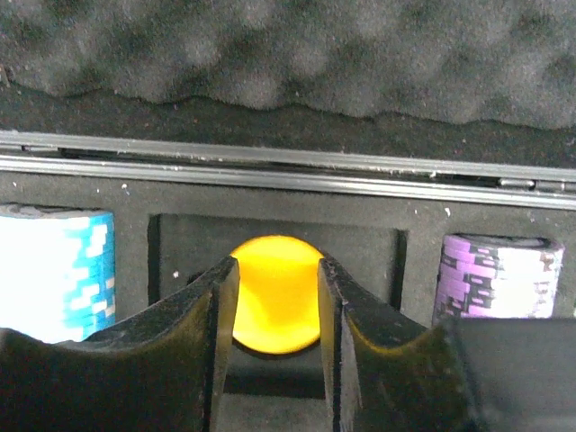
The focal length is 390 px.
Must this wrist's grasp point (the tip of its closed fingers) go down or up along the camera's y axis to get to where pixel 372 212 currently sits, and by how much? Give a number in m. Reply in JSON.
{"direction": "up", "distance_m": 0.020}

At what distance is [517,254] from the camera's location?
0.117 meters

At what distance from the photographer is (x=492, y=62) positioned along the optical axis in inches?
4.62

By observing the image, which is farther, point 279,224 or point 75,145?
point 279,224

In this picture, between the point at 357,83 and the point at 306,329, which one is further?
the point at 306,329

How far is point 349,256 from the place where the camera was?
0.148 meters

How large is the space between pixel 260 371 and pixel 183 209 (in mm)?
72

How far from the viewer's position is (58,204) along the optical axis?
0.441 feet

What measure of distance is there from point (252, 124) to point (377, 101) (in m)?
0.041

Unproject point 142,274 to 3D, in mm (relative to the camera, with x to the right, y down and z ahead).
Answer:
(-51, 21, 139)

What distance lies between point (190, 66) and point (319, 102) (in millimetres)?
42

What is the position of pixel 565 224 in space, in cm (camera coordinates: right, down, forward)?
(9.6, 0.3, 13.2)

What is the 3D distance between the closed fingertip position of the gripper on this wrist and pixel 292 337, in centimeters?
2.9

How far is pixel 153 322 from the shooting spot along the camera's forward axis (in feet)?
0.275

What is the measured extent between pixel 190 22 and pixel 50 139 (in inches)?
2.30

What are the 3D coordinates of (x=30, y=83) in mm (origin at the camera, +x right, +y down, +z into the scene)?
(-84, -43, 128)

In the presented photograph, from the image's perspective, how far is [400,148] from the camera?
12.6 cm

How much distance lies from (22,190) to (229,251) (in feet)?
0.241

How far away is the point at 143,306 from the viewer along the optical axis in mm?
141

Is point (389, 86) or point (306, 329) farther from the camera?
point (306, 329)

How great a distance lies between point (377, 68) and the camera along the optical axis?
11.9cm

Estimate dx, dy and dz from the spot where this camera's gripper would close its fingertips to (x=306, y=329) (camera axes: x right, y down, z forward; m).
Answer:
(0.012, 0.025, 0.002)

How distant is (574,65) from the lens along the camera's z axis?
0.386 feet

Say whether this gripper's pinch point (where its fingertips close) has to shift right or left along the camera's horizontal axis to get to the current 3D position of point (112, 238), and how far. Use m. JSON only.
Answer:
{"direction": "left", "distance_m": 0.055}

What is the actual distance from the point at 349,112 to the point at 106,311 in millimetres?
107
